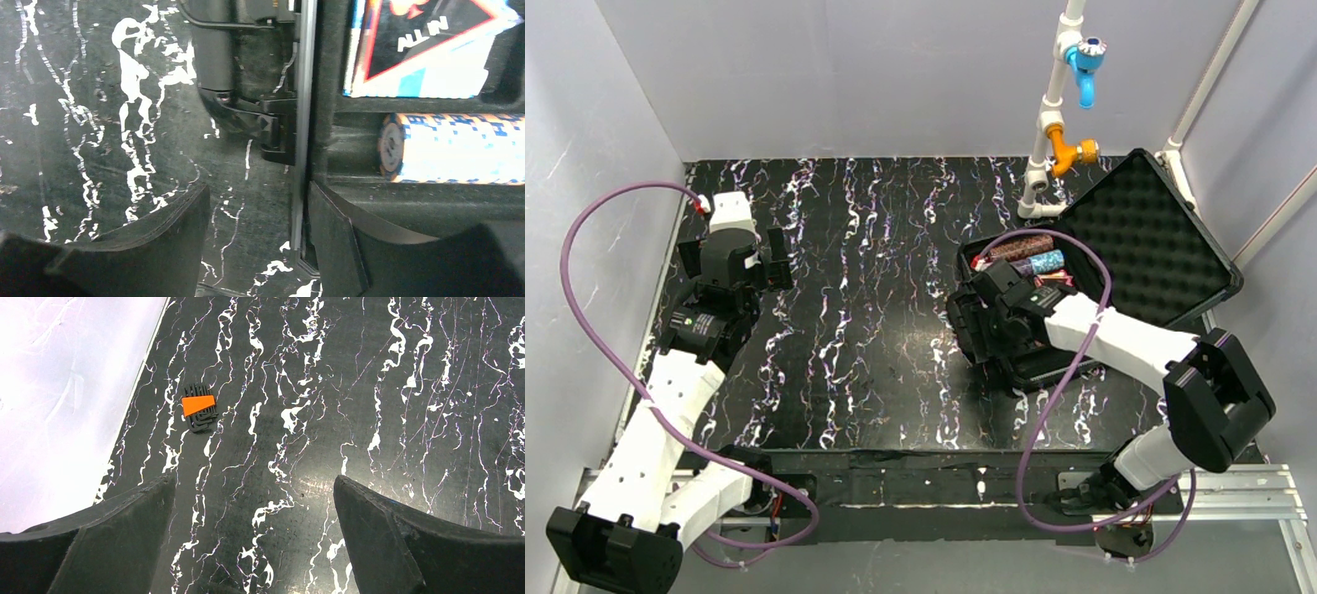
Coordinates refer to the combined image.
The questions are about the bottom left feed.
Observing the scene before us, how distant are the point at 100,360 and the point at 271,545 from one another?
371 millimetres

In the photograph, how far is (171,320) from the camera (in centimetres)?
46.3

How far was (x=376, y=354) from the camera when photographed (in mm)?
410

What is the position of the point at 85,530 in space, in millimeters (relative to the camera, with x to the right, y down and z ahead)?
(-47, 23, 73)

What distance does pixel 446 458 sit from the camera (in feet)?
1.191

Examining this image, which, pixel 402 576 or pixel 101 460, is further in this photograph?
pixel 101 460

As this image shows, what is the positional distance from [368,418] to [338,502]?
0.925ft

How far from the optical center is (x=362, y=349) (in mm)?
415

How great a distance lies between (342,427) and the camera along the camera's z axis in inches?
15.28

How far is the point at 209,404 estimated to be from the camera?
408 mm

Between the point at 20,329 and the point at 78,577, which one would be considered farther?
the point at 20,329

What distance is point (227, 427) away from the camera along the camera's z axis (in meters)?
0.405

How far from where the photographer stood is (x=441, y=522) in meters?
0.084

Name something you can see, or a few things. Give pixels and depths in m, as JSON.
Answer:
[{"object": "white side wall", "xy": [62, 389], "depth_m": 0.350}]

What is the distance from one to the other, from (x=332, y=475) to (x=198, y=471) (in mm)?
192

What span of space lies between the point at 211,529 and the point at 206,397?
0.641ft

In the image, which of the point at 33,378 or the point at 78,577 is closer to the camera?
the point at 78,577

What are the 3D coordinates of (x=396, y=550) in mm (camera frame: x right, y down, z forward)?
(43, 32, 83)
